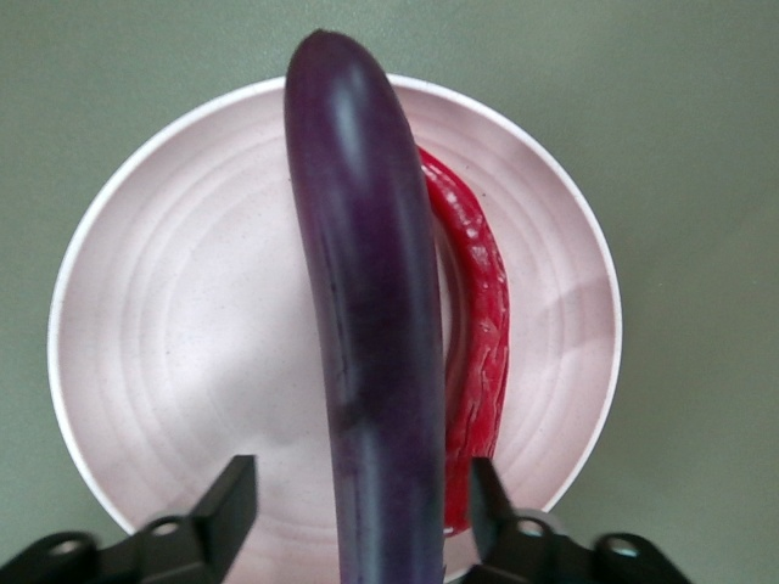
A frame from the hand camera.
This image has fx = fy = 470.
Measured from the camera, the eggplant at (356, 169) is 118 mm away.
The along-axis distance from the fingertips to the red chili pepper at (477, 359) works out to 14 mm.
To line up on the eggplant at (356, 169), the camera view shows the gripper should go up.
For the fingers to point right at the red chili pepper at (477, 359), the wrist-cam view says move up.
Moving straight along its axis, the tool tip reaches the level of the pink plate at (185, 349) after 11 mm.
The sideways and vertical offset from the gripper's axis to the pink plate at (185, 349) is 65 mm to the left and 42 mm up.
